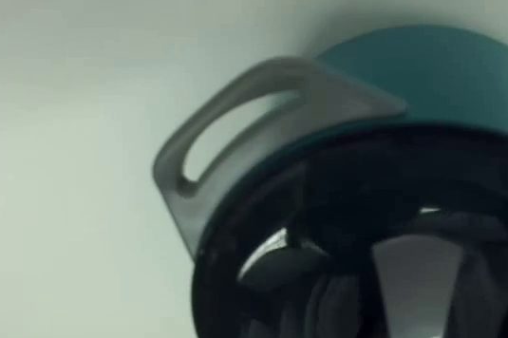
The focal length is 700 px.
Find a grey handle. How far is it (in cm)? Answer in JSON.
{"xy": [334, 101], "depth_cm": 14.6}
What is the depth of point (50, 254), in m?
0.29
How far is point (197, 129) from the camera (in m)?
0.15
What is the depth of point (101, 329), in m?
0.32
